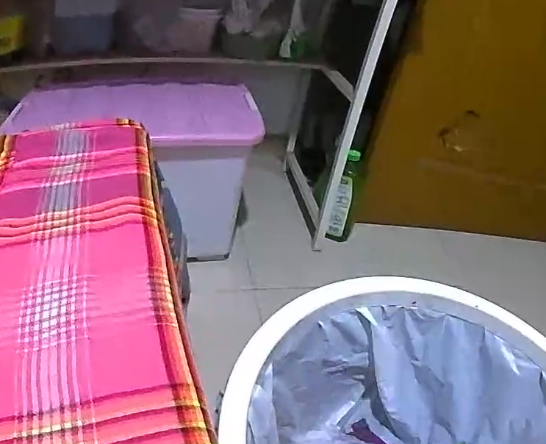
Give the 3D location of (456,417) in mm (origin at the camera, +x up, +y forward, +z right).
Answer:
(-140, 285, 132)

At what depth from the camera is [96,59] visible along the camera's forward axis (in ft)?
3.197

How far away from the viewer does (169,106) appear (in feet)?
2.995

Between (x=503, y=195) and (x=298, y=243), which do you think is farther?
(x=503, y=195)

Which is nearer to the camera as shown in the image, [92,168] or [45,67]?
[92,168]

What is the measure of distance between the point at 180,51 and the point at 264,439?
1006mm

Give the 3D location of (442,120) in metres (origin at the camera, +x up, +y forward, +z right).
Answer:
(0.275, 1.084, 0.413)

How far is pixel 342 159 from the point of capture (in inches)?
38.16

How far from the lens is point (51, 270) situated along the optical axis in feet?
0.680

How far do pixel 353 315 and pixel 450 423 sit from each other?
0.120 m

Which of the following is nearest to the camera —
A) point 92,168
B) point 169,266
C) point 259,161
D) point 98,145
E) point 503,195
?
point 169,266

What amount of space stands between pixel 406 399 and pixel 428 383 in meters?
0.021

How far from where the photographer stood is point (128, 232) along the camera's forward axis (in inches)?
9.39

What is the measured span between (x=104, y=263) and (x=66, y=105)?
32.18 inches

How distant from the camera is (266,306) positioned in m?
0.929

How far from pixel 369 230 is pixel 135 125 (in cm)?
95.4

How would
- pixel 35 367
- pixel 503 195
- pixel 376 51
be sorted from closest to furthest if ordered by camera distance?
pixel 35 367, pixel 376 51, pixel 503 195

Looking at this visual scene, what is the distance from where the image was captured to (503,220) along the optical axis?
1.313m

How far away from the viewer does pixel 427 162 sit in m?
1.151

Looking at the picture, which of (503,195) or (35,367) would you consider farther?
(503,195)

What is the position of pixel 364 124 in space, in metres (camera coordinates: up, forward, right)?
(0.252, 1.117, 0.218)

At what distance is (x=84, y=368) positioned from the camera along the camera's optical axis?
0.164 metres

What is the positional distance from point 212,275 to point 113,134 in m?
0.675
